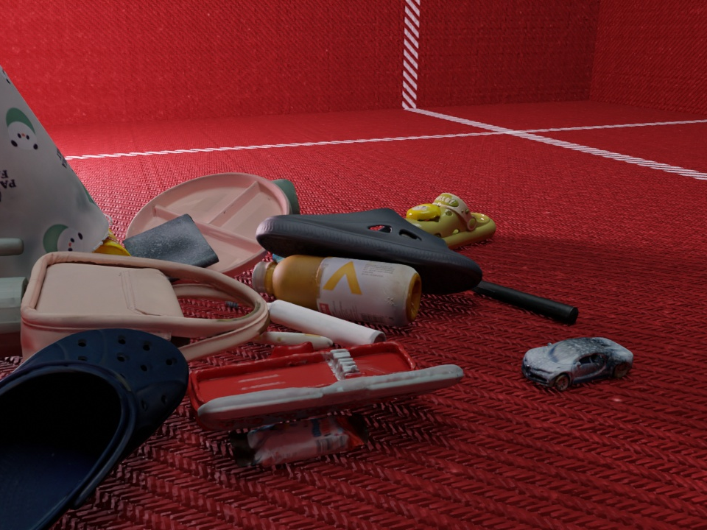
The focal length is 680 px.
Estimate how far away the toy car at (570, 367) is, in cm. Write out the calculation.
Edge pixels: (524, 374), (630, 351)
True size across the view: about 10.0 cm
Size in the image = sqrt((630 - 524)^2 + (374 - 351)^2) = 108 px
Depth = focal length * true size / size in the image = 680 * 10.0 / 108 = 63.0 cm
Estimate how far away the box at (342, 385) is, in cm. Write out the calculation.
Edge pixels: (195, 414), (461, 368)
True size across the view: about 22.1 cm
Size in the image = sqrt((461 - 195)^2 + (414 - 368)^2) = 270 px
Depth = focal length * true size / size in the image = 680 * 22.1 / 270 = 55.7 cm
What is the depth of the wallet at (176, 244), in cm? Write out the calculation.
Edge pixels: (122, 243), (208, 243)
True size across the view: about 11.1 cm
Size in the image = 208 - 122 = 86 px
Depth = focal length * true size / size in the image = 680 * 11.1 / 86 = 87.8 cm
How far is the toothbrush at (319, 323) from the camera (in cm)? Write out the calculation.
Edge pixels: (267, 304), (383, 341)
True size across the view: about 13.1 cm
Size in the image = sqrt((383 - 267)^2 + (341 - 304)^2) = 122 px
Depth = focal length * true size / size in the image = 680 * 13.1 / 122 = 73.0 cm
